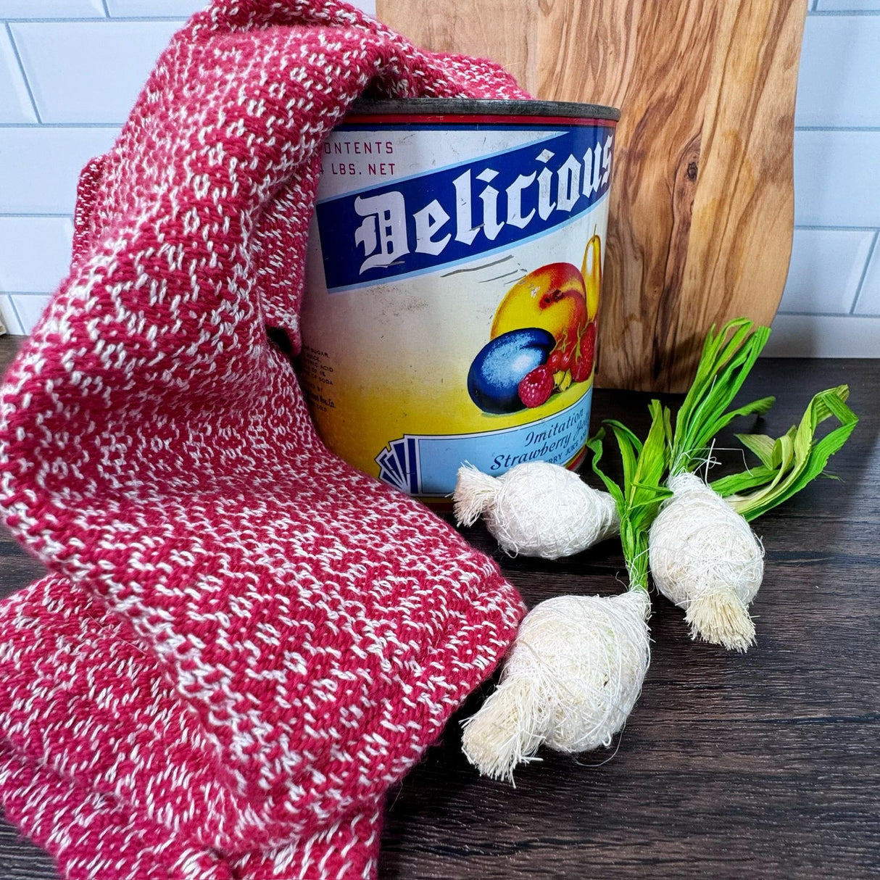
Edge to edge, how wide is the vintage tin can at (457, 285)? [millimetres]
142 millimetres
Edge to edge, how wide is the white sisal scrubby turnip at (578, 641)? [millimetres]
50 millimetres
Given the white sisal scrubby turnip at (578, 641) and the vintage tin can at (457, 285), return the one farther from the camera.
the vintage tin can
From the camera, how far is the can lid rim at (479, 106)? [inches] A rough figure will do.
13 inches
